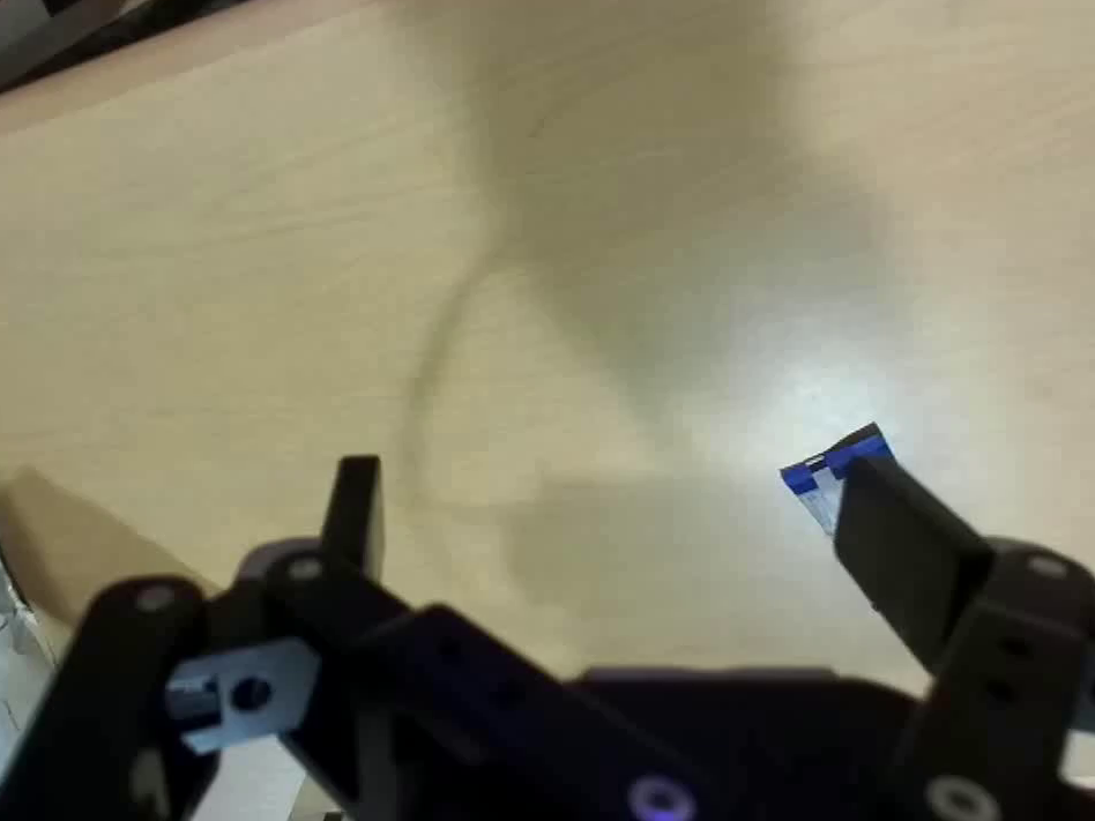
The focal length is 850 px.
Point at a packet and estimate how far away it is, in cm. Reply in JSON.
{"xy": [817, 485], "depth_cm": 60.1}
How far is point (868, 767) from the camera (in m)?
0.084
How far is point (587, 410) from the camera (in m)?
0.617
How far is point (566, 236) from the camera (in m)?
0.557
